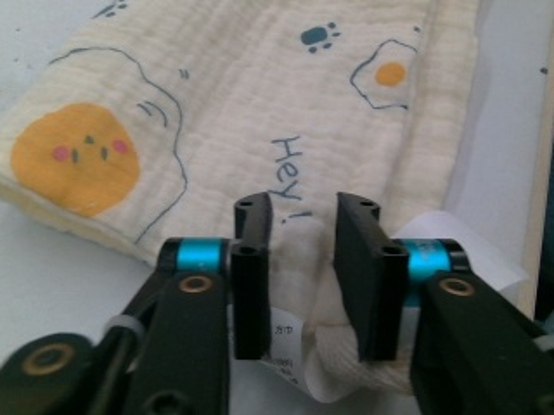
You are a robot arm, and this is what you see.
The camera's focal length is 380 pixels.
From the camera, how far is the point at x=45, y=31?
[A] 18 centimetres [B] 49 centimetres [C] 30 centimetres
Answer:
A
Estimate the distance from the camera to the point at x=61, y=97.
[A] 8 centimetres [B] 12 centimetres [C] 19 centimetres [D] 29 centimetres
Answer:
B
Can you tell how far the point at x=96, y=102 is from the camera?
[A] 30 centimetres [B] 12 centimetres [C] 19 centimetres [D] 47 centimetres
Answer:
B
